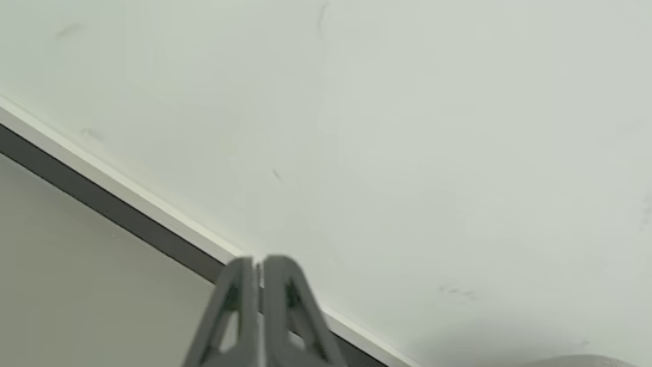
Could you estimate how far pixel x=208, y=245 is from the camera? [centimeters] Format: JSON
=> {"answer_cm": 76.4}
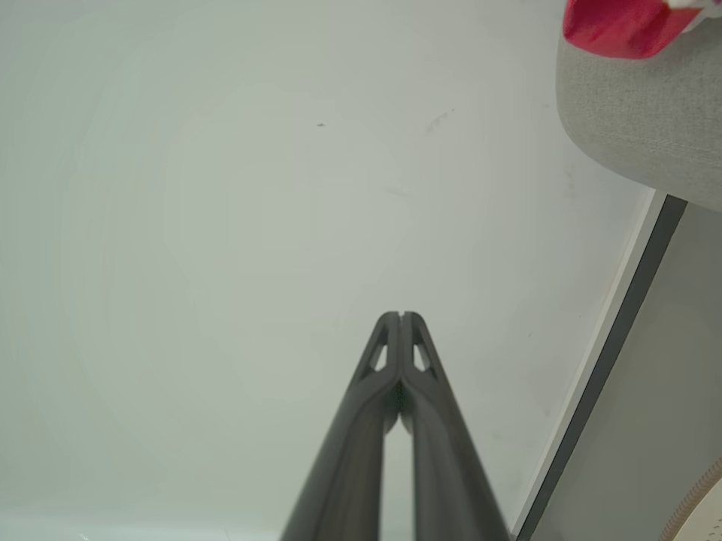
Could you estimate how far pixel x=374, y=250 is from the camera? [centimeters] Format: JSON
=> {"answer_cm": 61.3}
